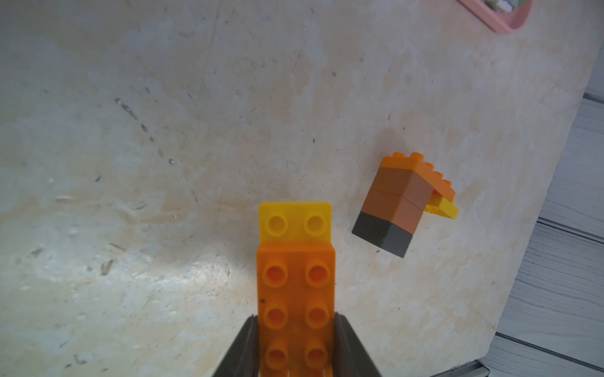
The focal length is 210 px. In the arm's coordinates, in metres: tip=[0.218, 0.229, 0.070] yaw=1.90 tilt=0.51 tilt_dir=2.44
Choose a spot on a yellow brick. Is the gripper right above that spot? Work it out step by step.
Yellow brick: at (295, 221)
Where the gripper would land: (299, 320)
Offset right in the image: about -0.004 m
Offset up in the image: about 0.045 m
Image right, in the arm's axes = (cos(yaw), sin(yaw)) = (cos(1.90), sin(1.90)) = (-0.323, 0.946)
Image up, in the arm's axes = (-sin(yaw), cos(yaw)) = (-0.946, -0.323)
Move = offset right * image right + offset up * image up = -0.004 * (-0.323, 0.946) + 0.045 * (-0.946, -0.323) = (-0.041, -0.018) m
Target = tip + move = (0.218, 0.229) + (-0.041, -0.018) = (0.177, 0.211) m
Length of the move = sqrt((-0.041)^2 + (-0.018)^2) = 0.045 m
Lined up (within 0.02 m)? 0.045 >= 0.02, so no
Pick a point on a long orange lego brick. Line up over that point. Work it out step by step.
Long orange lego brick: at (295, 294)
Where the gripper would land: (299, 320)
Offset right in the image: about -0.007 m
Offset up in the image: about 0.022 m
Image right, in the arm's axes = (cos(yaw), sin(yaw)) = (cos(1.90), sin(1.90)) = (-0.323, 0.946)
Image up, in the arm's axes = (-sin(yaw), cos(yaw)) = (-0.946, -0.323)
Move = offset right * image right + offset up * image up = -0.007 * (-0.323, 0.946) + 0.022 * (-0.946, -0.323) = (-0.019, -0.014) m
Target = tip + move = (0.218, 0.229) + (-0.019, -0.014) = (0.199, 0.215) m
Length of the move = sqrt((-0.019)^2 + (-0.014)^2) = 0.024 m
Lined up already (within 0.02 m)? 0.024 >= 0.02, so no
